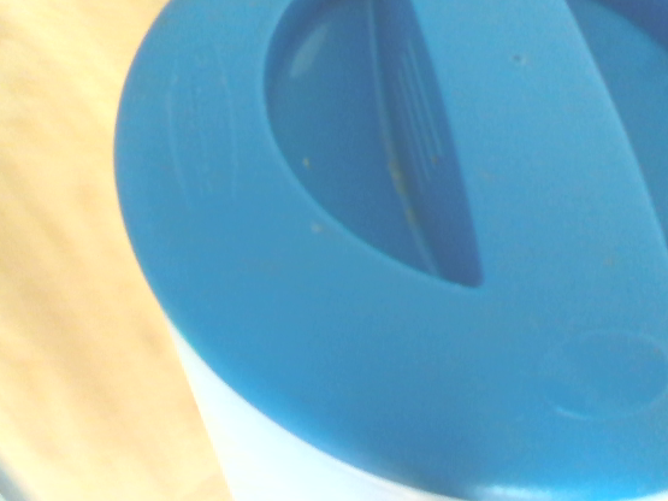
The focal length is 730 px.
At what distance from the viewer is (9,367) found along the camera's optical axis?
32.9 centimetres

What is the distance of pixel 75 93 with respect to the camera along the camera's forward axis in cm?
32.4

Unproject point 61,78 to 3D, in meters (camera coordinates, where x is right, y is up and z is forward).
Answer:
(-0.120, 0.076, 0.323)

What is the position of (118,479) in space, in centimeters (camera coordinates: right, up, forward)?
(-9.8, -10.5, 33.5)

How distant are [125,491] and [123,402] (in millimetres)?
41

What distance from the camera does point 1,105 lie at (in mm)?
322

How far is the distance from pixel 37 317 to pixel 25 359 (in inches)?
0.78

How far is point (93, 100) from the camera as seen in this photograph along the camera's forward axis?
32.5 cm

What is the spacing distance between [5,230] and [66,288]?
0.121 ft

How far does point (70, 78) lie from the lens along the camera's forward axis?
0.32 m

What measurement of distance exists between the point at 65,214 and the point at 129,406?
0.09 meters

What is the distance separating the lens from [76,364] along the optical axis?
0.33 m

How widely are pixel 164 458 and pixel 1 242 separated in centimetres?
12.1

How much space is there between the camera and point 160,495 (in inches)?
13.22

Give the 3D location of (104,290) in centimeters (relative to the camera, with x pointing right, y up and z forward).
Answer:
(-10.4, -1.8, 33.1)

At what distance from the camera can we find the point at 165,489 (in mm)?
336

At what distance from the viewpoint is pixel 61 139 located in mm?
325
